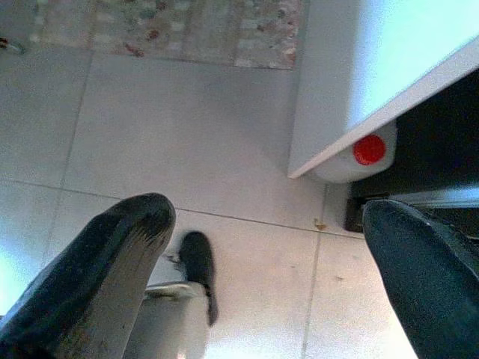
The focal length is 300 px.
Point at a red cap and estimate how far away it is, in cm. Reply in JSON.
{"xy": [368, 149], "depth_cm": 43.7}
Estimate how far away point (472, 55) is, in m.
0.124
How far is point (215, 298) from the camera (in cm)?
63.2
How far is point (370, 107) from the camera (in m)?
0.215
